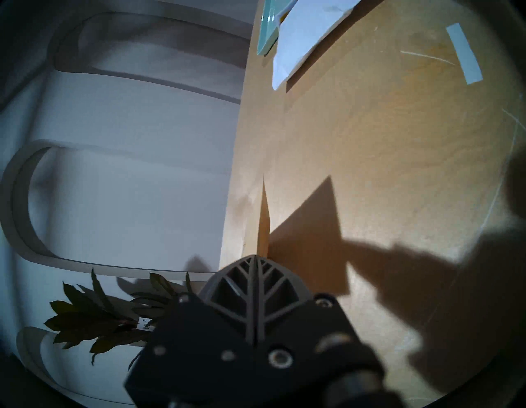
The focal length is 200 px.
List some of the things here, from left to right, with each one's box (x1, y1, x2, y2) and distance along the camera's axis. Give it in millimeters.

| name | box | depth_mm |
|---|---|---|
| green leafy plant | [45, 269, 179, 365] | 790 |
| white paper | [136, 317, 155, 331] | 998 |
| light green tray | [257, 0, 290, 55] | 387 |
| white paper | [272, 0, 360, 90] | 180 |

